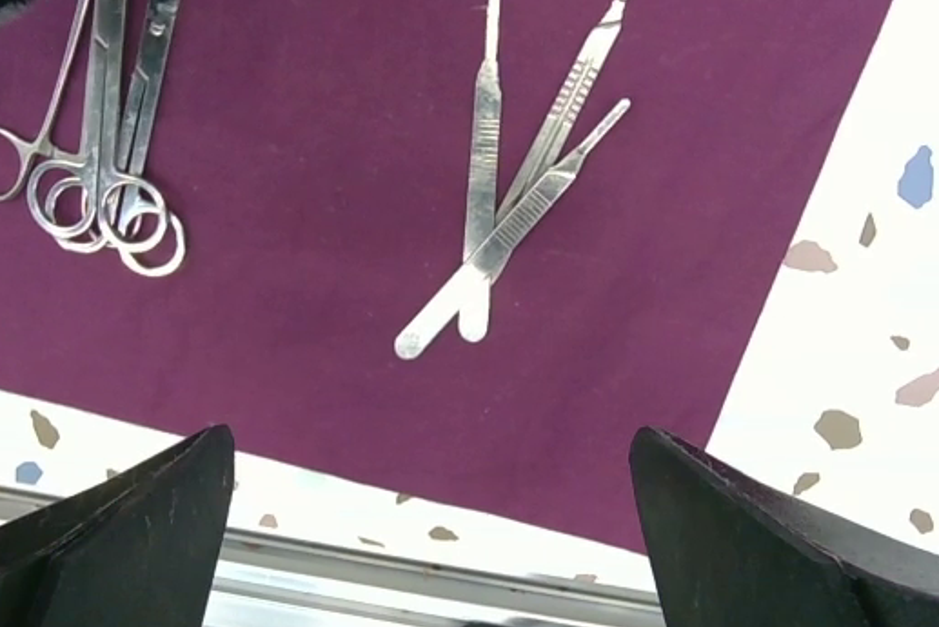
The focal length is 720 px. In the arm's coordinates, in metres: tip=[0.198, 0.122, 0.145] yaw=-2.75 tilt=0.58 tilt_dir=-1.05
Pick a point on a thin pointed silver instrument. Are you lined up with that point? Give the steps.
Thin pointed silver instrument: pixel (489, 99)
Going straight down, the gripper lands at: (463, 303)
Gap right in the image ≈ 0.008 m
Gap up in the image ≈ 0.074 m
Image right, in the arm's axes = (cos(yaw), sin(yaw)) = (cos(-2.75), sin(-2.75)) = (-0.924, -0.382)
Image up, in the arm's axes = (-sin(yaw), cos(yaw)) = (0.382, -0.924)
Move = gap right · image right + gap up · image up = 0.008 · (-0.924, -0.382) + 0.074 · (0.382, -0.924) = (0.021, -0.071) m
Target = tip + move = (0.198, 0.122) + (0.021, -0.071) = (0.219, 0.051) m
Distance to move = √(0.021² + (-0.071)²) = 0.074 m
Lined up (within 0.02 m)? 0.074 ≥ 0.02, so no
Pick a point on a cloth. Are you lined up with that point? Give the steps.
Cloth: pixel (307, 155)
Going straight down, the gripper lands at: (463, 303)
Gap right in the image ≈ -0.056 m
Gap up in the image ≈ 0.055 m
Image right, in the arm's axes = (cos(yaw), sin(yaw)) = (cos(-2.75), sin(-2.75)) = (-0.924, -0.382)
Image up, in the arm's axes = (-sin(yaw), cos(yaw)) = (0.382, -0.924)
Move = gap right · image right + gap up · image up = -0.056 · (-0.924, -0.382) + 0.055 · (0.382, -0.924) = (0.073, -0.029) m
Target = tip + move = (0.198, 0.122) + (0.073, -0.029) = (0.271, 0.093) m
Distance to move = √(0.073² + (-0.029)²) = 0.079 m
Lined up (within 0.02 m)? 0.079 ≥ 0.02, so no
